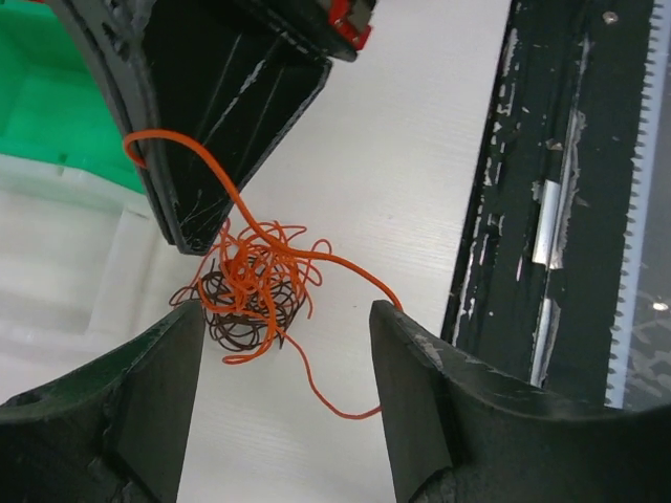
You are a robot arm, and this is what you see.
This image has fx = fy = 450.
With respect to the gripper, is the green box at pixel [11, 102] located on the left or on the right? Left
How much does the wrist need to advance for the fingertips to be even with the green box at pixel [11, 102]? Use centimeters. About 27.8 cm
